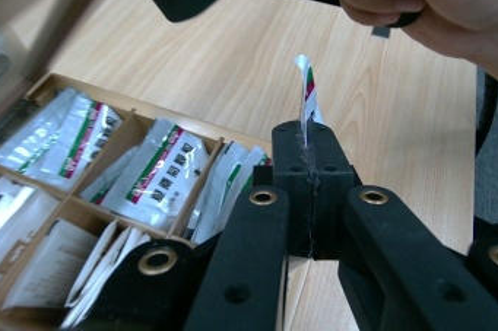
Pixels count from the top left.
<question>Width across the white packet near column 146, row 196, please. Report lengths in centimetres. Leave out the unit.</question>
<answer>4.1</answer>
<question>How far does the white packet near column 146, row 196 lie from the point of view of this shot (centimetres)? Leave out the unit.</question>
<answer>19.5</answer>
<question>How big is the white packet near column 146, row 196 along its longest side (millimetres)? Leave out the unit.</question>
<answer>65</answer>
